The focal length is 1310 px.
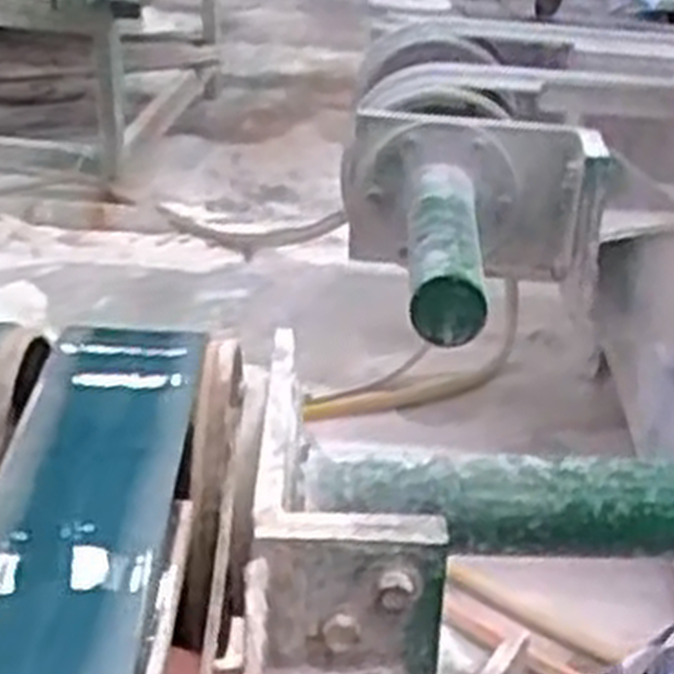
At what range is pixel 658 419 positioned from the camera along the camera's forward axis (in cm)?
233.4

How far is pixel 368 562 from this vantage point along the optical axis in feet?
2.961

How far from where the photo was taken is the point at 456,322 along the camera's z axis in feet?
4.811

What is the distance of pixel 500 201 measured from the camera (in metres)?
1.795

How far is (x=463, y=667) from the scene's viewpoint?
1916 mm

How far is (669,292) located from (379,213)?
0.449 meters

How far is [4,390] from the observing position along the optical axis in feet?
3.320

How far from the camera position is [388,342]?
2835mm

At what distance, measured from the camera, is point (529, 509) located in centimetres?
109.1

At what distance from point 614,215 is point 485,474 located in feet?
2.675

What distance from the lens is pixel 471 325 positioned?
147.4 centimetres

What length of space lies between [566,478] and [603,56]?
1086mm

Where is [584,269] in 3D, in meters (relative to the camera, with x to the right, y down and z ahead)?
(0.345, -0.094, 1.808)

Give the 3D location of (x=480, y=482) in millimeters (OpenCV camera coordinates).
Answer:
(121, 122, 1095)

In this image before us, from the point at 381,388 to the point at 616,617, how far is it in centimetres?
81.2

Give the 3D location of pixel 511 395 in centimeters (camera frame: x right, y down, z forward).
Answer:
(37.7, 12.6, 280.2)

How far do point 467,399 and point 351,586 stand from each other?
1.873 metres
